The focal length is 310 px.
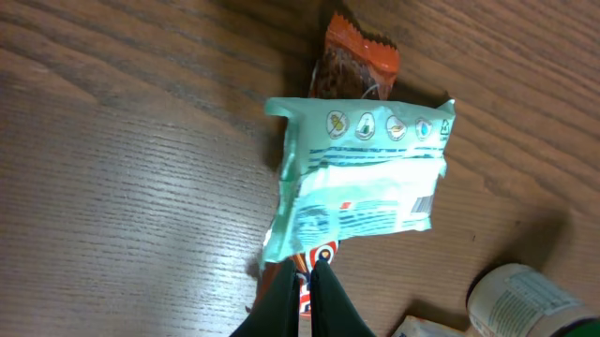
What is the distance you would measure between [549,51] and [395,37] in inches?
4.25

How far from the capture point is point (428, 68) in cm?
17.9

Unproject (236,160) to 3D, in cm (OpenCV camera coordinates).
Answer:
(-3.7, -0.5, 17.3)

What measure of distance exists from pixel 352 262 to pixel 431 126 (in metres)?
0.108

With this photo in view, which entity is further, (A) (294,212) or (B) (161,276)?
(B) (161,276)

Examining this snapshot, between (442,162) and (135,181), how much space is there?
0.550ft

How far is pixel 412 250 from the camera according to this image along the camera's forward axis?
8.65 inches

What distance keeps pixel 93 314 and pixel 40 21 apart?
162 millimetres

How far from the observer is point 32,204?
158mm

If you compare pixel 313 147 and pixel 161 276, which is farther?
pixel 161 276

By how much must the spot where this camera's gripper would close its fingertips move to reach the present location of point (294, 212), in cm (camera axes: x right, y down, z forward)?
(-0.2, -1.5, 3.8)

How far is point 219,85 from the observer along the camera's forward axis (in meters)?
0.158

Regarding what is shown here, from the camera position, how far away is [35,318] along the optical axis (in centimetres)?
17.7

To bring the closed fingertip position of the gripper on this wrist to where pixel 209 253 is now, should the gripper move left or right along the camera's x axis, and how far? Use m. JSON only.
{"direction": "left", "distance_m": 0.056}

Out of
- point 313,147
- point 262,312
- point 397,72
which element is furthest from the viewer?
point 397,72

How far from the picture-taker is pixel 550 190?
0.229m

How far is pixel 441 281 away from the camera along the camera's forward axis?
0.235 m

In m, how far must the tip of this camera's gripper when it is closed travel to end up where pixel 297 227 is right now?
0.041

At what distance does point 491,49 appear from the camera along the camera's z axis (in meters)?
0.183

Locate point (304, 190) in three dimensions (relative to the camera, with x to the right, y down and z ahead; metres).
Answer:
(0.001, 0.009, 0.131)

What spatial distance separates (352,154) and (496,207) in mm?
153

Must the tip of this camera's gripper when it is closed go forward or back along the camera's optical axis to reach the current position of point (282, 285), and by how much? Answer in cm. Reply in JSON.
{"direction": "back", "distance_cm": 1.9}

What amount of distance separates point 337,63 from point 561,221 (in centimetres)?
23.2

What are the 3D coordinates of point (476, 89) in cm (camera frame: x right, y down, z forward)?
(10.9, -5.0, 18.9)

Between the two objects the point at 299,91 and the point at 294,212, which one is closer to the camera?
the point at 294,212

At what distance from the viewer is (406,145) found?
150mm

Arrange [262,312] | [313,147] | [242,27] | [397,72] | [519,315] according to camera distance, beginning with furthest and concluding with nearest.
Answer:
1. [519,315]
2. [397,72]
3. [242,27]
4. [313,147]
5. [262,312]
